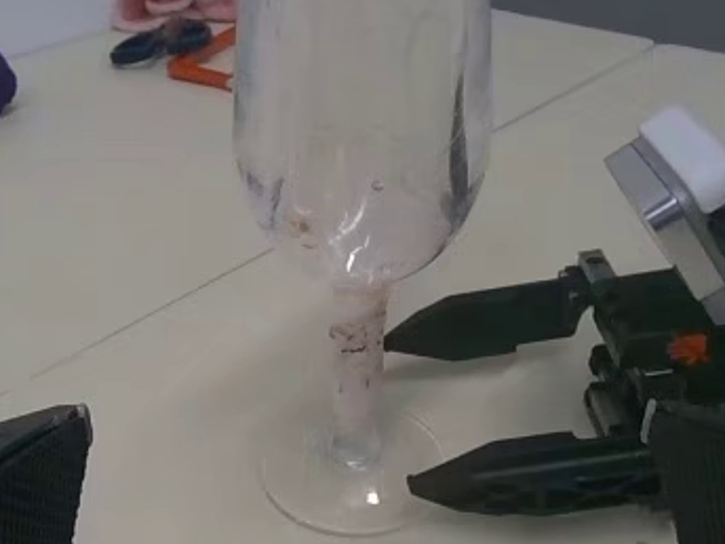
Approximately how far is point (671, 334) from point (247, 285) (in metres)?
0.201

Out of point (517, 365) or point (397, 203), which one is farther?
point (517, 365)

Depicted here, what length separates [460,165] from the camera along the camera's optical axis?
211mm

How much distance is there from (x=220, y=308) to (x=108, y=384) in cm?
6.9

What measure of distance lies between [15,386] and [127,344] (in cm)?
5.0

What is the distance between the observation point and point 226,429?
0.308m

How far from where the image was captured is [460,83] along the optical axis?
7.94 inches

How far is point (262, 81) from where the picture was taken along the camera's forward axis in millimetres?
197

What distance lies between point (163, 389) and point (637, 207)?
0.190m

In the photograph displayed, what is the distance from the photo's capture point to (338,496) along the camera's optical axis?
279mm

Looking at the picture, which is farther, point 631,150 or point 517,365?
point 517,365

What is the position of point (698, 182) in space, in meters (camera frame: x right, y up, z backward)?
(0.087, 0.023, -0.226)

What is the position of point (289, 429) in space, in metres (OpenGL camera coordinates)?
(-0.027, -0.059, -0.309)

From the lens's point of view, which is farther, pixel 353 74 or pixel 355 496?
pixel 355 496

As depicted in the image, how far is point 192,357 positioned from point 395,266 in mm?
157

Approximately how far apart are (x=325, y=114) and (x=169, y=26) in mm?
584

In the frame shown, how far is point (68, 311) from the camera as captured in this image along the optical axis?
376 mm

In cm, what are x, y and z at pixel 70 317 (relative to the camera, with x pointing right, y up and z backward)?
(-13.2, -2.1, -37.1)

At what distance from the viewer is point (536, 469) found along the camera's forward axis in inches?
9.79

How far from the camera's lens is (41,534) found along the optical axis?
8.0 cm

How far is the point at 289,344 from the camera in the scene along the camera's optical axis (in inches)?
14.00
